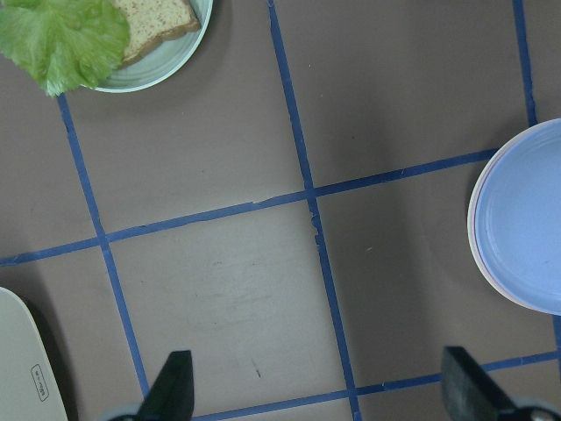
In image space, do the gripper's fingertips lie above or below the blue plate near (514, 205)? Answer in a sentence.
In the shot, the gripper's fingertips are below the blue plate near (514, 205).
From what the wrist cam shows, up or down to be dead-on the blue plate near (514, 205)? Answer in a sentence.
Judging by the wrist camera, the tool tip reaches alignment with the blue plate near (514, 205) by moving up.
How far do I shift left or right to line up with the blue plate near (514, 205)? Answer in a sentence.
The off-center distance of the blue plate near (514, 205) from the gripper centerline is 23.1 cm to the right.
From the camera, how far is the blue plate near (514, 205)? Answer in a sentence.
In camera coordinates, the blue plate near (514, 205) has a depth of 42.9 cm.
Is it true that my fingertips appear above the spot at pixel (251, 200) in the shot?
No.
